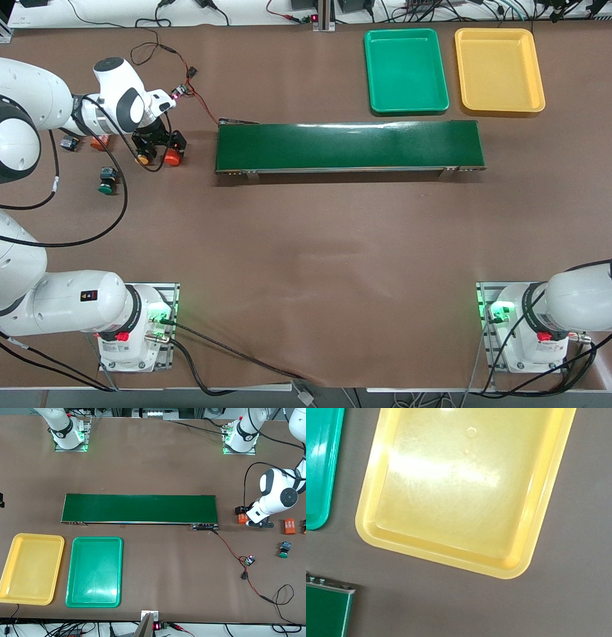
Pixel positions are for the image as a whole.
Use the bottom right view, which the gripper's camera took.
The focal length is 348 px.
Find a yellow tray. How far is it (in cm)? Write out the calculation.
Pixel: (475, 454)
Edges: (377, 423), (557, 468)
Size in pixels = √((557 − 377)² + (468 − 423)²) = 186 px
Actual size ≈ 26.2 cm
Distance = focal length × actual size ÷ size in pixels = 348 × 26.2 ÷ 186 = 49.0 cm
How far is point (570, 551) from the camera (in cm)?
54.1
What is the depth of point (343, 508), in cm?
52.4
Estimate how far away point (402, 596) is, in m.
0.55
